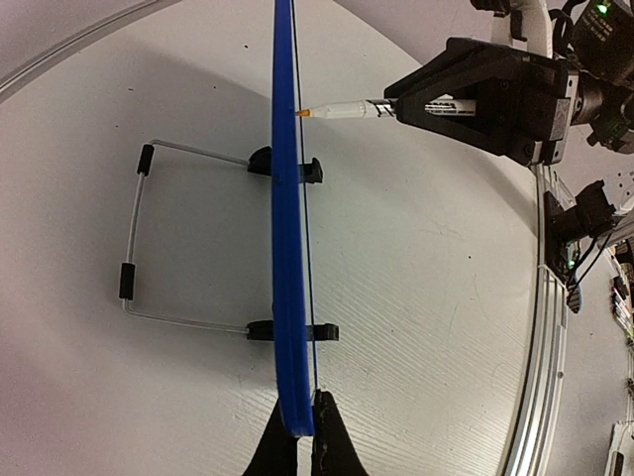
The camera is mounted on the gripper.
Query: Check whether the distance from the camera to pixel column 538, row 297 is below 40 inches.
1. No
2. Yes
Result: 2
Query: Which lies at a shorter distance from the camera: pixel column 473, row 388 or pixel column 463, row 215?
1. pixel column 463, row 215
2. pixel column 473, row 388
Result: 2
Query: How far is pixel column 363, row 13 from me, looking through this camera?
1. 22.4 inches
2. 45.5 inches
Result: 1
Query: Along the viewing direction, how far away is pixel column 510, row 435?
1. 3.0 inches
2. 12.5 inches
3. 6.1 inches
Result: 2
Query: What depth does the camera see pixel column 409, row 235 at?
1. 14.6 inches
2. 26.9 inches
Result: 1
